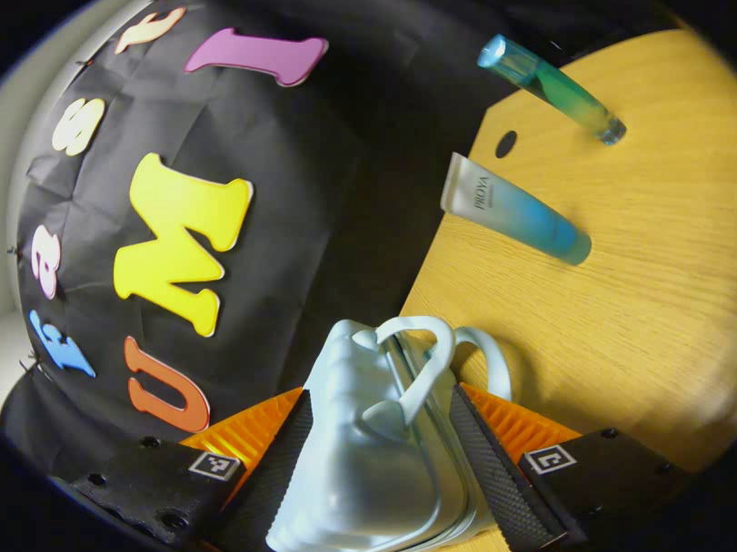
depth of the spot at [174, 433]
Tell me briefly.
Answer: Close to 59.1cm.
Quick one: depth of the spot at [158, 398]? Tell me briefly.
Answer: Roughly 56.6cm from the viewpoint.
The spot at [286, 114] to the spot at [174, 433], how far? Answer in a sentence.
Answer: I'd say 98.1cm.
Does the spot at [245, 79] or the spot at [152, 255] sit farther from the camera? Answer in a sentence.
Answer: The spot at [152, 255] is the more distant one.
